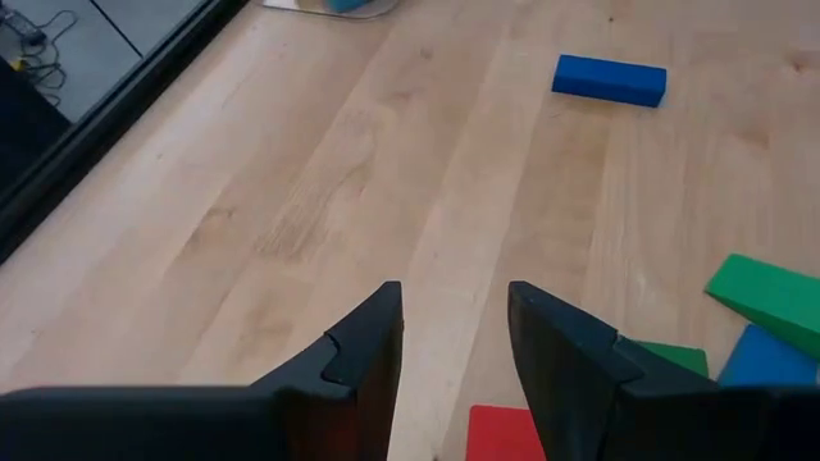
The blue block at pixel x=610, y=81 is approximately 0.026 meters in width.
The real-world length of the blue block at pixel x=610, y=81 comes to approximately 0.069 meters.
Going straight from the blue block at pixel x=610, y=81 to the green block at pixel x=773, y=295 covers 0.161 meters.
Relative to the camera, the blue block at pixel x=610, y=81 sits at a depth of 0.278 meters.
